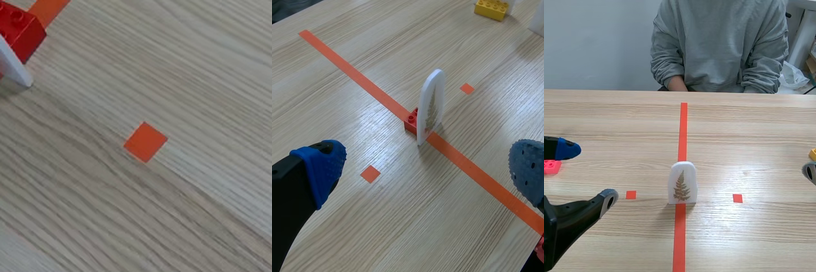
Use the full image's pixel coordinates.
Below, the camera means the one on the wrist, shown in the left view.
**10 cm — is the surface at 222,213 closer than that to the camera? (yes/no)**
no

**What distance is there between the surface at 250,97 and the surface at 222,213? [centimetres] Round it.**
7 cm

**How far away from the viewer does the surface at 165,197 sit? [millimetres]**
291 mm

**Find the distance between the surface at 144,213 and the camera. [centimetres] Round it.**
29 cm

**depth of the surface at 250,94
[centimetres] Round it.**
30 cm

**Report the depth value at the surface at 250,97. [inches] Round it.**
12 in

